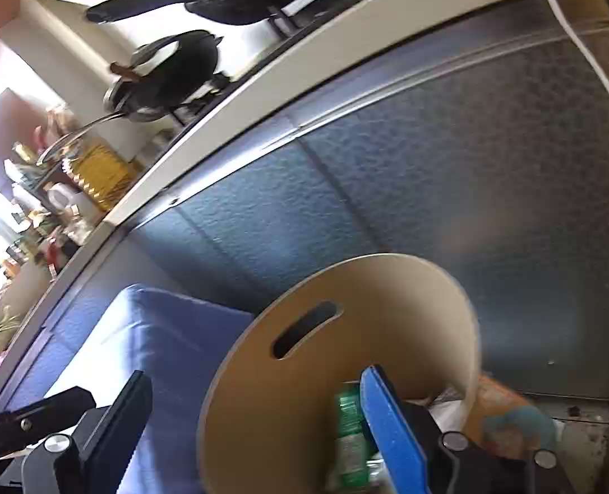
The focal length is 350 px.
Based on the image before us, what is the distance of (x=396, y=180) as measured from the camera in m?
0.371

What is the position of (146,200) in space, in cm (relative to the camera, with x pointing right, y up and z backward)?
(-33.5, 10.6, -68.1)

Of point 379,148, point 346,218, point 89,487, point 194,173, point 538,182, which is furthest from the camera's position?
point 194,173

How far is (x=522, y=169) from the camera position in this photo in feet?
0.899

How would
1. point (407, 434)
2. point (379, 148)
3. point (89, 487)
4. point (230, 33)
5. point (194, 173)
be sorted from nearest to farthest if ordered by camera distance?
point (89, 487) → point (407, 434) → point (379, 148) → point (194, 173) → point (230, 33)

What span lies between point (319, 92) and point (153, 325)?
0.330m

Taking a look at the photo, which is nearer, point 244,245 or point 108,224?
point 244,245

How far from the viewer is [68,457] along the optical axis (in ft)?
0.180

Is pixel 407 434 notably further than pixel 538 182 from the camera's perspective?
No

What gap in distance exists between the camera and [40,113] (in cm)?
118.6

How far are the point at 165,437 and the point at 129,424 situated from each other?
0.528 feet

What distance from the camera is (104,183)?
1.068 meters

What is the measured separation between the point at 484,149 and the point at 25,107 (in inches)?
74.28

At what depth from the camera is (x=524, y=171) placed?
0.901 ft

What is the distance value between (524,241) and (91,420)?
0.404m

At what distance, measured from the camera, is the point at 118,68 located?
0.521m

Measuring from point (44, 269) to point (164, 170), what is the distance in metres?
1.013

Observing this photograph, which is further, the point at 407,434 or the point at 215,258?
the point at 215,258

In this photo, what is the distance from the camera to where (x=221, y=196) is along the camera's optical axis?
0.560 m

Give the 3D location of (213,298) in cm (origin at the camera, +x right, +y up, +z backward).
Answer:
(-26.5, -15.0, -97.8)

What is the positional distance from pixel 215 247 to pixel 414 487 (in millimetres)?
687

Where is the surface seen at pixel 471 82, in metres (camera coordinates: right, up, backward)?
(0.145, 0.141, -0.244)

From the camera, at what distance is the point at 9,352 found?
2.129ft
